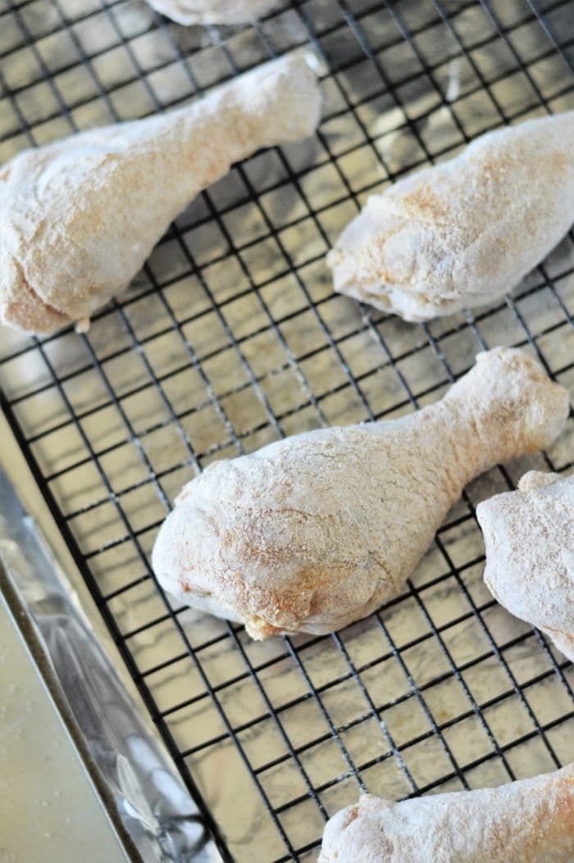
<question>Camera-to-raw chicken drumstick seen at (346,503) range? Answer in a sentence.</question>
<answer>It's about 42.9 cm away.</answer>
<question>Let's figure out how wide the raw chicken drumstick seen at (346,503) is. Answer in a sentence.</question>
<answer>My estimate is 5.2 cm.</answer>
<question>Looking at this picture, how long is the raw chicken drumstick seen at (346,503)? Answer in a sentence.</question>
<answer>I'd say 12.8 cm.</answer>
